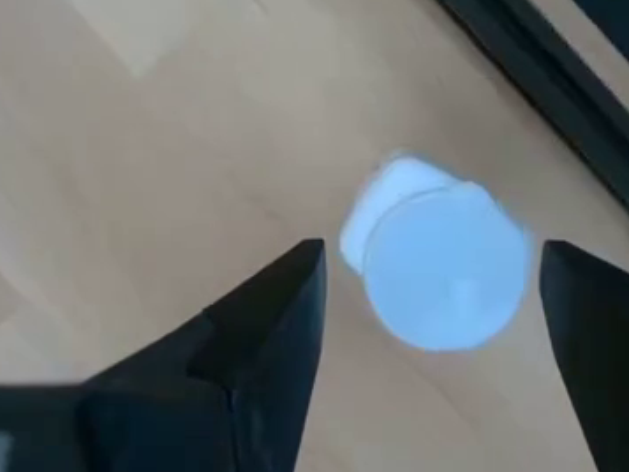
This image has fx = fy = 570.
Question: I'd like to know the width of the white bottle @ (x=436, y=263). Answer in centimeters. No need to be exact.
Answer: 5cm

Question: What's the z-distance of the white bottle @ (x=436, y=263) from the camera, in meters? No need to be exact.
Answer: 0.13m

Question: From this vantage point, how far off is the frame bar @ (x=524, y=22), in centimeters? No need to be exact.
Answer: 19cm

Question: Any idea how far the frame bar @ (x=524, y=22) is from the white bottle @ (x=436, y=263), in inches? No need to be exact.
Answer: 4in

